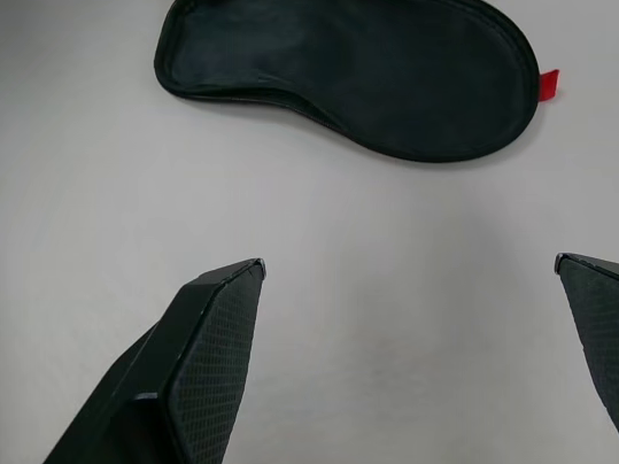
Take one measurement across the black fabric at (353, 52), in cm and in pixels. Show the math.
True size ≈ 26.8 cm
Edge pixels: (175, 2), (537, 104)
Apparent size = √((537 − 175)² + (104 − 2)²) = 376 px
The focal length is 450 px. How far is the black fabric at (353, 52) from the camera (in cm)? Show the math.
Distance = focal length × true size / apparent size = 450 × 26.8 / 376 = 32.1 cm
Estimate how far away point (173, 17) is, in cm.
30.9
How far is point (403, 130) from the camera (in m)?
0.294
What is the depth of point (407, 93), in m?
0.311
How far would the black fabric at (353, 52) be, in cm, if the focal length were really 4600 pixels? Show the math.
Distance = focal length × true size / apparent size = 4600 × 26.8 / 376 = 327.9 cm
